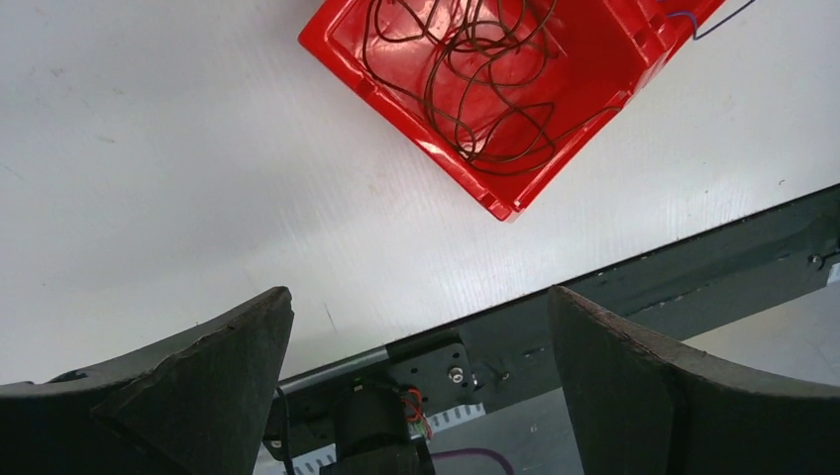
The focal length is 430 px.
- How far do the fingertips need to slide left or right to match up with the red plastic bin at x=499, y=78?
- right: 1.9 in
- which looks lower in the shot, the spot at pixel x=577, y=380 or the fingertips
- the spot at pixel x=577, y=380
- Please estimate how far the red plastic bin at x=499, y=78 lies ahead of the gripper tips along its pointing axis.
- about 7.1 in
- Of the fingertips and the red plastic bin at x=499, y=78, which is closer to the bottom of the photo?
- the fingertips
